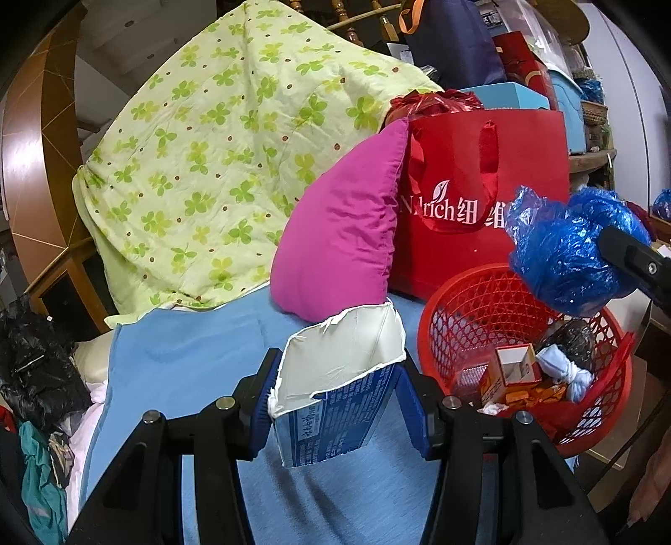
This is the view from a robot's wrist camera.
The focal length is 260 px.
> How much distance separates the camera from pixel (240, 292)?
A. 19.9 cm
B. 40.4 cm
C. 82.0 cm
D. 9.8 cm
C. 82.0 cm
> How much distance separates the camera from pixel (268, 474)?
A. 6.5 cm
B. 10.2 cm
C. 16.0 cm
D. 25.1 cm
D. 25.1 cm
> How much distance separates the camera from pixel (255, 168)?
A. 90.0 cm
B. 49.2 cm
A. 90.0 cm
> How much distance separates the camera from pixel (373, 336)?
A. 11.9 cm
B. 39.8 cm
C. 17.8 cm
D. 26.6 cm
A. 11.9 cm
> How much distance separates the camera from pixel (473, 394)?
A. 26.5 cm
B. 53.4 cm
A. 26.5 cm
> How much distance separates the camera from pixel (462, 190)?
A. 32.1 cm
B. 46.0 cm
A. 32.1 cm
